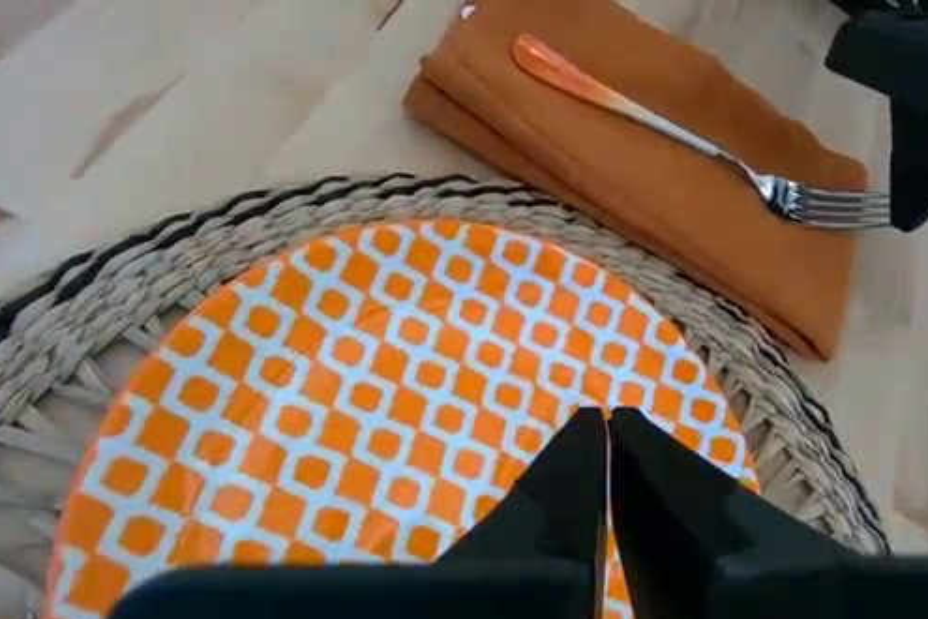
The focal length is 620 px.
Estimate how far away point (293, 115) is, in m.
0.239
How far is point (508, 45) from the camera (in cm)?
26.8
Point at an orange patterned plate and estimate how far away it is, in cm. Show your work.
Location: (364, 376)
Opposite edges: (67, 495), (672, 324)
Size in pixels = √((672 − 67)² + (495 − 324)²) = 629 px
Physical size ≈ 19.5 cm
Depth = focal length × physical size / size in pixels = 620 × 19.5 / 629 = 19.2 cm
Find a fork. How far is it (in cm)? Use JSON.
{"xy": [790, 199], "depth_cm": 31.3}
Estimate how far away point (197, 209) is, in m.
0.212
